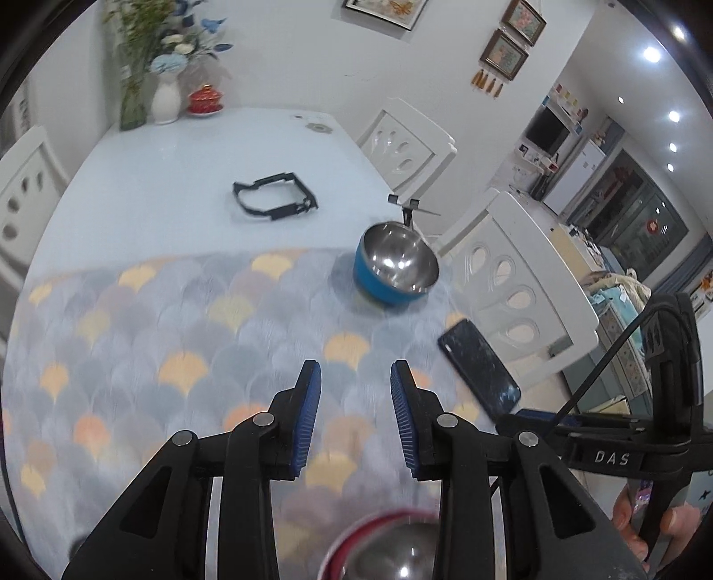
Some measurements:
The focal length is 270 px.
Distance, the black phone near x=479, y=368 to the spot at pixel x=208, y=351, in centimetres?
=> About 35.4 centimetres.
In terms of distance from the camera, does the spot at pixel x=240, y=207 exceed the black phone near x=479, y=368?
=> Yep.
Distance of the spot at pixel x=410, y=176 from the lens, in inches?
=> Roughly 25.4 inches from the viewpoint.
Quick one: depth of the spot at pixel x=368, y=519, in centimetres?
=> I'd say 21.2 centimetres.
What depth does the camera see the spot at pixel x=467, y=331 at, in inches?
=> About 15.2 inches from the camera.
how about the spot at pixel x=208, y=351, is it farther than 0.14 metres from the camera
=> Yep.
